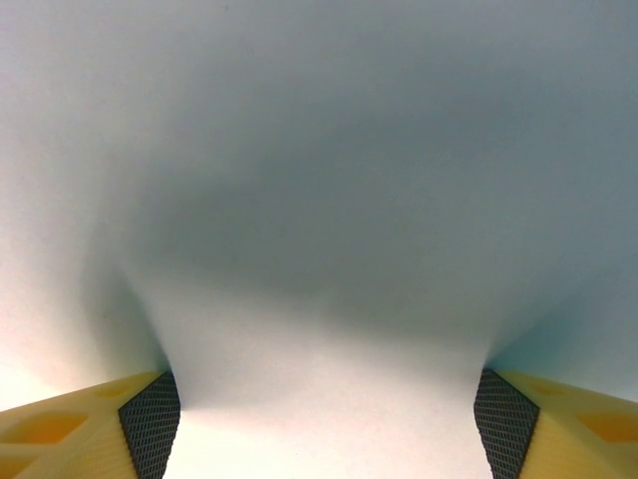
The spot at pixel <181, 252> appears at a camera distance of 0.076 m.
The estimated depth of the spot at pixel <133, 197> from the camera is 0.071 m.
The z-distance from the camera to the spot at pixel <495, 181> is 0.069 m.
